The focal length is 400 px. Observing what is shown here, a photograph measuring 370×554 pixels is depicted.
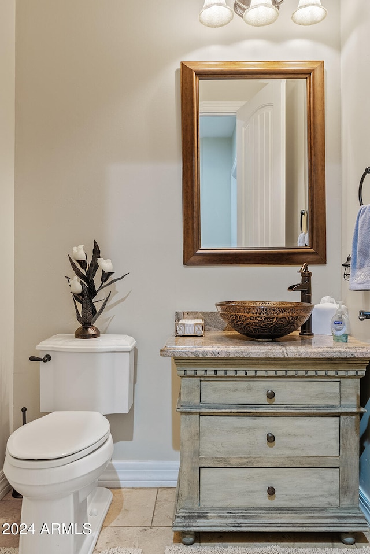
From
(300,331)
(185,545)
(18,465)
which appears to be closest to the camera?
(18,465)

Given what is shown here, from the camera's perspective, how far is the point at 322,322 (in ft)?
6.07

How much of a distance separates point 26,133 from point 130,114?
0.56m

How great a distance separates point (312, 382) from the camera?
156 cm

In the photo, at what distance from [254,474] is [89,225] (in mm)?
1416

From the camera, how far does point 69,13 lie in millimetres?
2090

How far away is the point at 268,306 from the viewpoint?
5.48 ft

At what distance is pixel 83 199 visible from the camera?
2.10 meters

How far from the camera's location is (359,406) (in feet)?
5.12

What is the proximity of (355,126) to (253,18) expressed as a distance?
2.29ft

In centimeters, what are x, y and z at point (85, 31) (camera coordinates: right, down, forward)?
(-53, -129, 209)

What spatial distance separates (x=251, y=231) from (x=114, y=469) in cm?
144

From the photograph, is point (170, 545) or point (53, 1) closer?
point (170, 545)

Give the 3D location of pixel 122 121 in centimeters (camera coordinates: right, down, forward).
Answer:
(-33, -82, 209)

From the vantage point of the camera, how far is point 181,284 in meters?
2.09

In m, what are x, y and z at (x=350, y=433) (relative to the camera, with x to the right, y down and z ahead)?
(0.65, 0.61, 1.55)

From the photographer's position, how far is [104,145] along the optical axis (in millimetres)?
2098

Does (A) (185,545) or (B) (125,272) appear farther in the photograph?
(B) (125,272)

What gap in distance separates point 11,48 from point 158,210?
113 centimetres

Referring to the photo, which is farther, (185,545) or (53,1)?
(53,1)

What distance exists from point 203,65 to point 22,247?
135cm

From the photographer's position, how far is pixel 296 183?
207 cm

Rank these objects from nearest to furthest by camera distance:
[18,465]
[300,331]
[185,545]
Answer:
1. [18,465]
2. [185,545]
3. [300,331]
